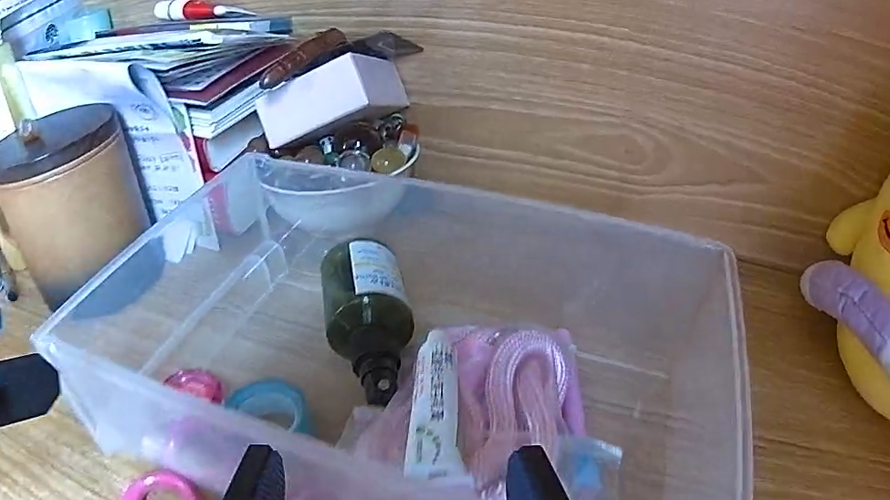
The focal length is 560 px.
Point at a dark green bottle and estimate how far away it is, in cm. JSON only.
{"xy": [368, 302], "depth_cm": 25.1}
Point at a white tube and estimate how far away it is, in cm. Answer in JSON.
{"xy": [434, 416], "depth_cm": 18.3}
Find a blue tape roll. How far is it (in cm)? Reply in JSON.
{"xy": [270, 400], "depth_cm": 24.2}
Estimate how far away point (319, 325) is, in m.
0.304
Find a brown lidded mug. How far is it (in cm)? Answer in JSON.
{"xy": [65, 202], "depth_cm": 26.6}
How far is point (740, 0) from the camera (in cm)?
23.6
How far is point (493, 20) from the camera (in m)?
0.308
